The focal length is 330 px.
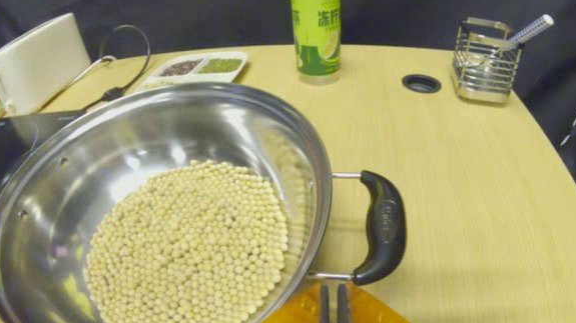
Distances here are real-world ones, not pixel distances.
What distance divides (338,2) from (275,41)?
0.334m

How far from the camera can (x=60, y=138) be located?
10.00 inches

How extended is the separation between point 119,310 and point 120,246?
0.061 meters

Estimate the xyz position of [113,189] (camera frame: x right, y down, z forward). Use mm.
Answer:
(-166, 29, 274)

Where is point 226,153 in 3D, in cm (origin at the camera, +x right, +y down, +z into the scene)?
(-5.5, -0.8, 28.5)

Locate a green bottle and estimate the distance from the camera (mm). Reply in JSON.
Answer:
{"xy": [316, 16], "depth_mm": 364}

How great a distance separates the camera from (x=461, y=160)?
0.288 m

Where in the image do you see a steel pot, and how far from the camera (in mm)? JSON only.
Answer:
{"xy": [85, 166], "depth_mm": 267}

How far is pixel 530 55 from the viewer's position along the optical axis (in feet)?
1.809

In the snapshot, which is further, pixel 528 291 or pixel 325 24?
pixel 325 24

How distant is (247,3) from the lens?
61.9cm

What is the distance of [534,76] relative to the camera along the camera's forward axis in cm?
58.2

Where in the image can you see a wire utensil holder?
(482, 62)

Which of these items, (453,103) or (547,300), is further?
(453,103)

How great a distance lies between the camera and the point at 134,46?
702 mm

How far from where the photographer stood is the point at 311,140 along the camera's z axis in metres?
0.201

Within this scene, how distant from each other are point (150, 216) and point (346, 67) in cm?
37.6

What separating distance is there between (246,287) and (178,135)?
0.173 m

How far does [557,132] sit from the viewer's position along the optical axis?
666 mm

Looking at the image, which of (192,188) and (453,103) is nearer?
(192,188)
